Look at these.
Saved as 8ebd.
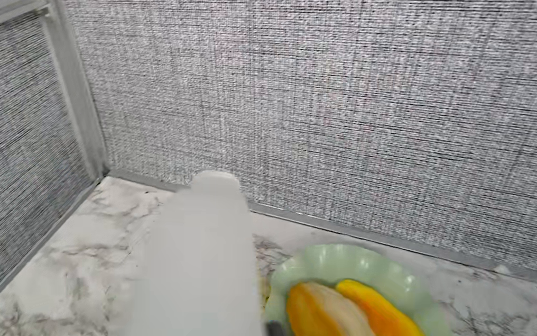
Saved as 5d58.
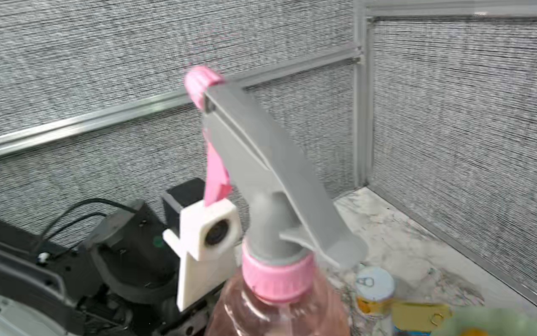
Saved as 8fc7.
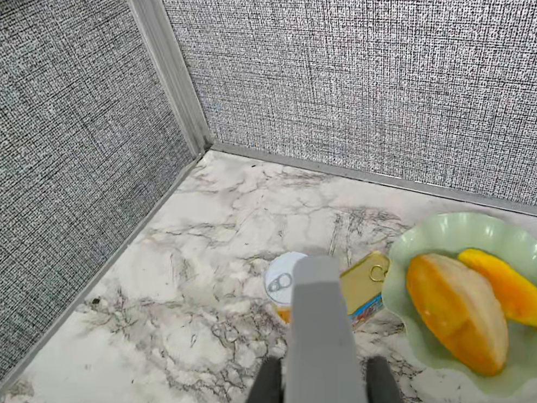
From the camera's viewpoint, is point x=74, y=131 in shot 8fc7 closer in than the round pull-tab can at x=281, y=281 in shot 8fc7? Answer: no
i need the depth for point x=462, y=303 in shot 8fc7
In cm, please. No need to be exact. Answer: About 39 cm from the camera.
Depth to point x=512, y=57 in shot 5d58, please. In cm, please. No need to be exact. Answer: Around 46 cm.
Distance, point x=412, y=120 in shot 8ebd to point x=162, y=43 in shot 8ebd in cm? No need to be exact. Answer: 42 cm
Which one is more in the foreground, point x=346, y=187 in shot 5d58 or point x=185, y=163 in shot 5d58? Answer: Point x=185, y=163 in shot 5d58 is closer.
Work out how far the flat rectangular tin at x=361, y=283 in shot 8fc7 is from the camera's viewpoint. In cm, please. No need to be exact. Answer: Its depth is about 47 cm.
